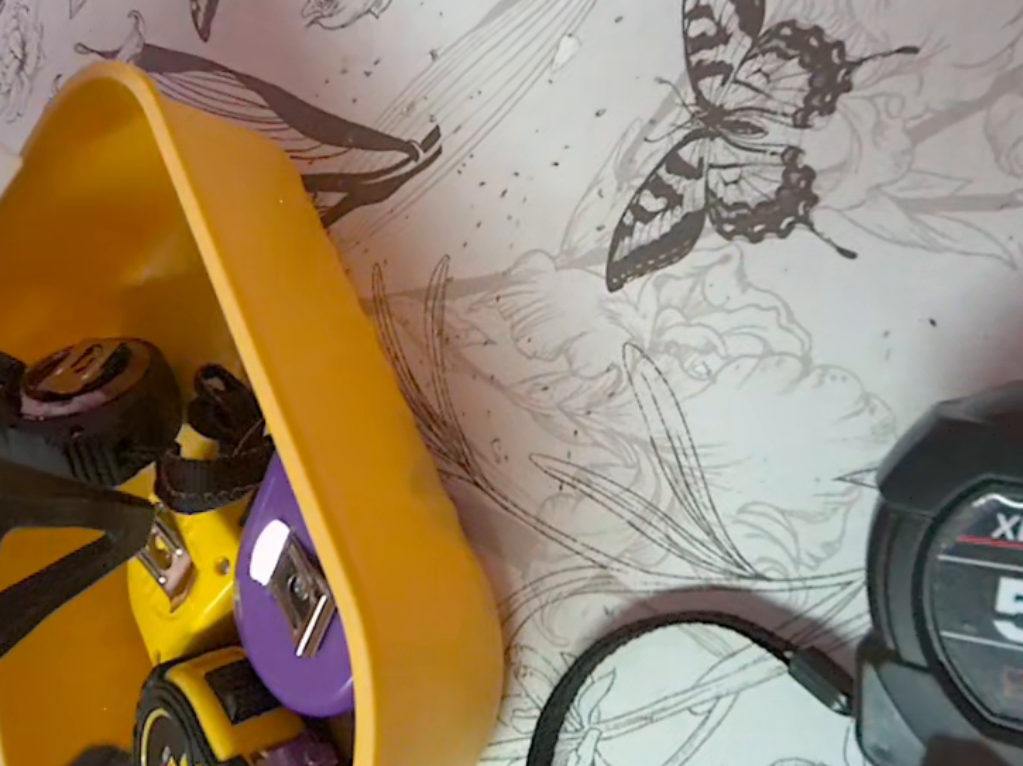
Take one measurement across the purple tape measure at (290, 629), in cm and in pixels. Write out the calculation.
Actual size: about 5.8 cm
Edges: (248, 514), (323, 717)
Size in pixels = sqrt((323 - 248)^2 + (717 - 514)^2) = 216 px
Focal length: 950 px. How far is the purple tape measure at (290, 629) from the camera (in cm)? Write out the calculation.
Distance from the camera = focal length * actual size / size in pixels = 950 * 5.8 / 216 = 25.5 cm
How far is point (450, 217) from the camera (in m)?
0.294
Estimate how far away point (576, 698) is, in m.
0.247
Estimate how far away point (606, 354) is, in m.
0.254
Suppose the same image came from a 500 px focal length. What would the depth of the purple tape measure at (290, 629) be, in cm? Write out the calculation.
Distance from the camera = focal length * actual size / size in pixels = 500 * 5.8 / 216 = 13.4 cm
